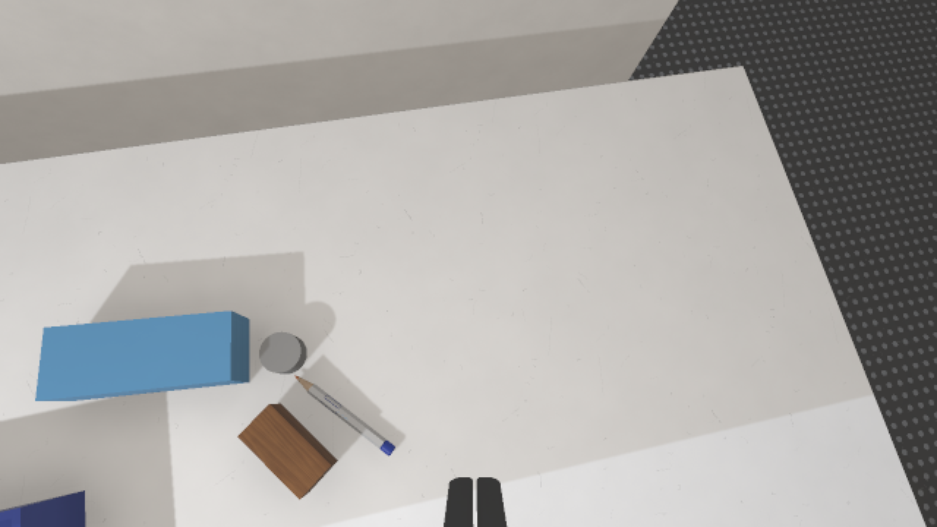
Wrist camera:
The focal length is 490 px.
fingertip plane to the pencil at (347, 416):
206mm
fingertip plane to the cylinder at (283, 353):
219mm
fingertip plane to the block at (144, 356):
195mm
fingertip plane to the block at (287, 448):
174mm
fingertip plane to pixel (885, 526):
192mm
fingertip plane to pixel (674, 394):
240mm
